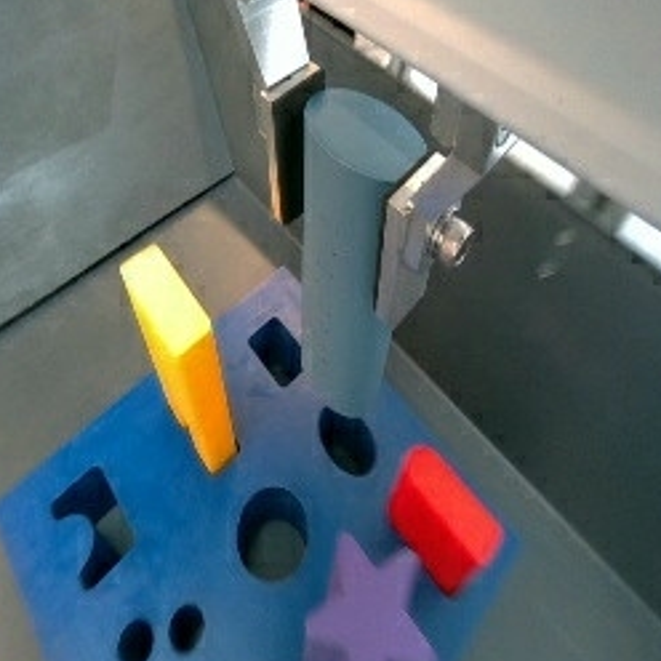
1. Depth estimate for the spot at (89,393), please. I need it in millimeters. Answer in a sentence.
The estimated depth of the spot at (89,393) from the camera is 334 mm.
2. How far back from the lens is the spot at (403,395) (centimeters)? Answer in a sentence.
The camera sees the spot at (403,395) at a depth of 35.5 cm.
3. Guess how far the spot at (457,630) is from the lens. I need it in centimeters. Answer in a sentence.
The estimated depth of the spot at (457,630) from the camera is 23.3 cm.
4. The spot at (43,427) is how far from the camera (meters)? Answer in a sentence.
The spot at (43,427) is at a depth of 0.318 m.
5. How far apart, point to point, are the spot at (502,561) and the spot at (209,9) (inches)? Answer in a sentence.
The spot at (502,561) and the spot at (209,9) sit about 17.5 in from each other.
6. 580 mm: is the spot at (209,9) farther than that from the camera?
No.
